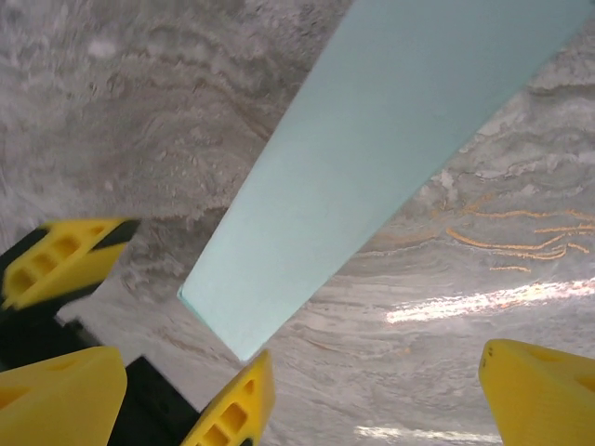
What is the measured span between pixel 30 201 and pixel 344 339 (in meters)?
0.39

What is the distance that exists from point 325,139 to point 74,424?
0.287ft

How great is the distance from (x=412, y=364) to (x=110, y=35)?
31.0cm

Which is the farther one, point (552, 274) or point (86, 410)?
point (552, 274)

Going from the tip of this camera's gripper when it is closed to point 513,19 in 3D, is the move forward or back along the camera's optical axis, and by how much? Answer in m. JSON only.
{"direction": "back", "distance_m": 0.024}

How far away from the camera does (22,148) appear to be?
0.38 m

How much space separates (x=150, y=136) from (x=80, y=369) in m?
0.23

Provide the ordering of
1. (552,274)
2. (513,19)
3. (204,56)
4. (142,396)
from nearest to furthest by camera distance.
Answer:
1. (513,19)
2. (552,274)
3. (142,396)
4. (204,56)

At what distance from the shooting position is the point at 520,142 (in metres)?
0.16

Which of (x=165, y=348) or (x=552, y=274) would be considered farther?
(x=165, y=348)

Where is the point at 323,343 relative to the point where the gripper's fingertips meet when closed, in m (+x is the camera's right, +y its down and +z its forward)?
(0.017, 0.052, 0.170)

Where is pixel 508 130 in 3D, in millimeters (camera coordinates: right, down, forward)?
(95, -42, 163)

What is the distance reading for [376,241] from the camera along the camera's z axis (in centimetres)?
21.4

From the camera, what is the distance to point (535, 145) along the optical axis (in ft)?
0.52

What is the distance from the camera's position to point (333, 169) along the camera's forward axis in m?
0.10

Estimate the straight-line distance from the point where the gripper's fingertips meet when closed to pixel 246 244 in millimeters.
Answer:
48

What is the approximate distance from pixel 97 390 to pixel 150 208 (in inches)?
9.58

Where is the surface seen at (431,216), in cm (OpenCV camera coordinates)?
(7.1, -0.4, 19.3)

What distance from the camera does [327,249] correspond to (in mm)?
111

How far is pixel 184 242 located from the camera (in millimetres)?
300

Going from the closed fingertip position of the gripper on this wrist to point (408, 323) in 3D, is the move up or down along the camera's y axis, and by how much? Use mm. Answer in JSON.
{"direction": "down", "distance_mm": 26}

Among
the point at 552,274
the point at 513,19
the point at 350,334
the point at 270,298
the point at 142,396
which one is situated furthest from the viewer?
the point at 350,334

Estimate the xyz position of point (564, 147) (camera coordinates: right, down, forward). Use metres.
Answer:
(0.115, -0.033, 0.155)

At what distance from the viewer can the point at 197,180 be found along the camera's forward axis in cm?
26.9

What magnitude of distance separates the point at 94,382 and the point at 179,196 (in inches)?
8.44

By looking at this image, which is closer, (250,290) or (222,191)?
(250,290)

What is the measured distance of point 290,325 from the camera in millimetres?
273
